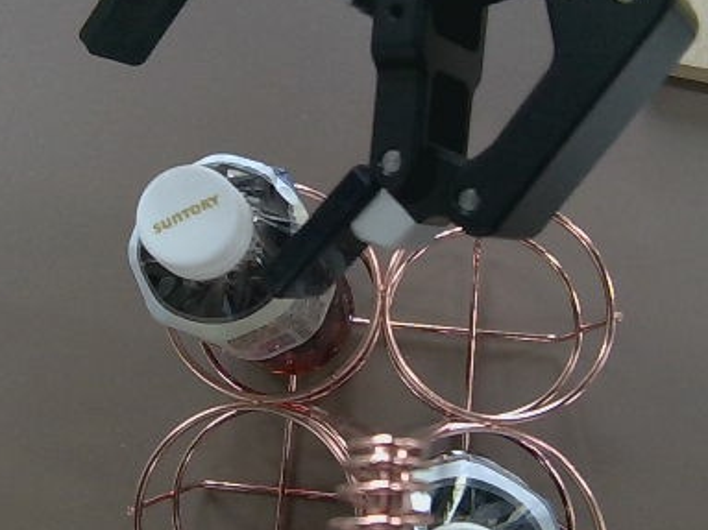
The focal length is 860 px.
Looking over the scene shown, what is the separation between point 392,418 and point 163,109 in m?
0.209

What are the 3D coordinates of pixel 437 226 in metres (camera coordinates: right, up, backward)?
(0.019, 0.009, -0.203)

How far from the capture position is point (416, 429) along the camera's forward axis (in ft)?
1.434

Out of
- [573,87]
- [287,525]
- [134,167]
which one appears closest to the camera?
[573,87]

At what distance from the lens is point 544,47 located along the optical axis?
0.471 m

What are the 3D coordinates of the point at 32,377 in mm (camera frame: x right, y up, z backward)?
(-170, -60, -447)

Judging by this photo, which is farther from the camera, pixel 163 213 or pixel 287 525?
pixel 287 525

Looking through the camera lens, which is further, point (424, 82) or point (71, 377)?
point (71, 377)

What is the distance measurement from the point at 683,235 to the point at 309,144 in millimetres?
198

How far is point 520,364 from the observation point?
44.1 cm

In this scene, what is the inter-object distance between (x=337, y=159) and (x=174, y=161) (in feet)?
0.294

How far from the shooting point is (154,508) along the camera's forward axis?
43.4cm

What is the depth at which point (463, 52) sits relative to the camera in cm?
20.3

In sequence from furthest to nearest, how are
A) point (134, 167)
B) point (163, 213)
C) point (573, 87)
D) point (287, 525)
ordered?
point (134, 167) > point (287, 525) > point (163, 213) > point (573, 87)

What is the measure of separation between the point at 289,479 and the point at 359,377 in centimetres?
6.2

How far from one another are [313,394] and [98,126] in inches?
7.72

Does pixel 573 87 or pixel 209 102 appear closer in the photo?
pixel 573 87

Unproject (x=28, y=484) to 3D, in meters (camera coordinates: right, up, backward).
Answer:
(-0.168, -0.114, -0.437)

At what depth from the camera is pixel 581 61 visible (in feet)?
0.562

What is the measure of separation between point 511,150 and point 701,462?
0.308m

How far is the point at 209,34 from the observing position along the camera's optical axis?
479 millimetres

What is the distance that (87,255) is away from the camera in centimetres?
45.9

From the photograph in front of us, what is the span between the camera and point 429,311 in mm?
448
